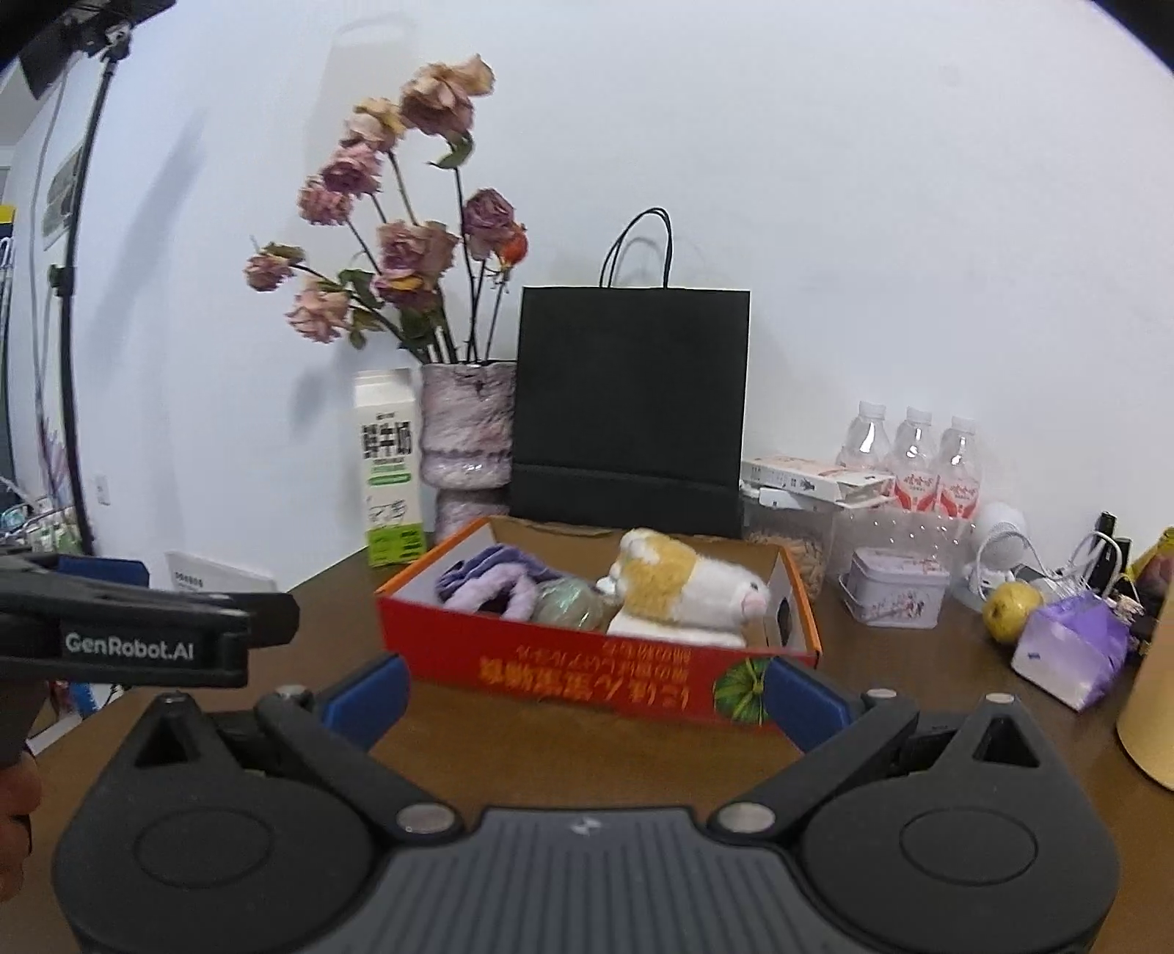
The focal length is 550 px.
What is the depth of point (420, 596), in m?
0.452
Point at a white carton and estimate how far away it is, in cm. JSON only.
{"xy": [385, 398], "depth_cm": 59.3}
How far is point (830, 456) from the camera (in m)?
0.623
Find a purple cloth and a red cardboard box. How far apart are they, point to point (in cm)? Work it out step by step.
Purple cloth: pixel (503, 577), depth ≈ 44.1 cm
Red cardboard box: pixel (475, 650), depth ≈ 39.0 cm
Gap in the image plane ≈ 5.2 cm
Depth gap = 44.1 - 39.0 = 5.1 cm
Straight-line distance = √(gap in the image plane² + depth gap²) = √(5.2² + 5.1²) = 7.3 cm
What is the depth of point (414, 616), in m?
0.392
